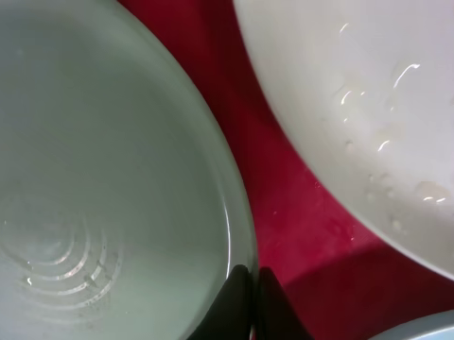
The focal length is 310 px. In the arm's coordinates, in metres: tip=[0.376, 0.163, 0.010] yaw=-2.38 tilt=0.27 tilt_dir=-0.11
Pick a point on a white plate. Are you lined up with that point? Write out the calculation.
White plate: at (409, 84)
Going straight down, the gripper lands at: (259, 256)
Gap right in the picture ≈ 0.042 m
Gap up in the picture ≈ 0.060 m
Picture right, in the arm's axes = (cos(yaw), sin(yaw)) = (cos(-2.38), sin(-2.38)) = (-0.724, -0.690)
Picture up, in the arm's axes = (-sin(yaw), cos(yaw)) = (0.690, -0.724)
Move = gap right · picture right + gap up · picture up = 0.042 · (-0.724, -0.690) + 0.060 · (0.690, -0.724) = (0.011, -0.072) m
Goal = tip + move = (0.376, 0.163) + (0.011, -0.072) = (0.387, 0.091) m
Distance to move = √(0.011² + (-0.072)²) = 0.073 m
Lined up (within 0.02 m)? 0.073 ≥ 0.02, so no
